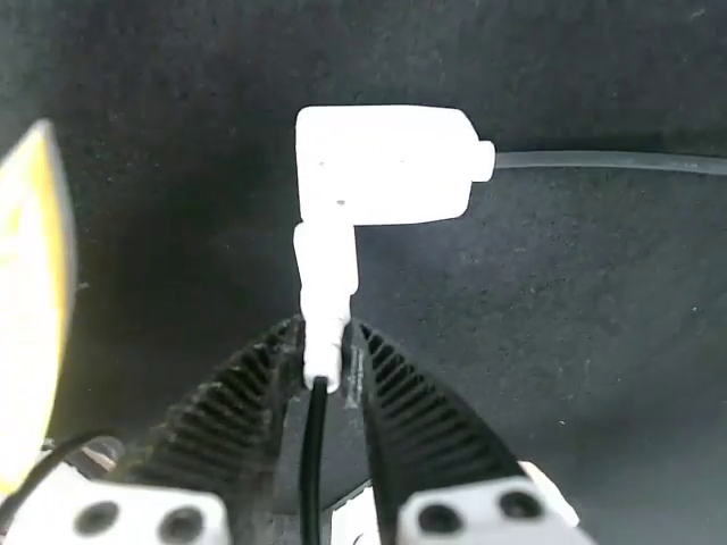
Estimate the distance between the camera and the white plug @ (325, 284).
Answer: Maybe 13.1 cm.
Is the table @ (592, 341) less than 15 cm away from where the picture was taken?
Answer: no
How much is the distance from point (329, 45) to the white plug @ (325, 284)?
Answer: It comes to 6.3 cm.
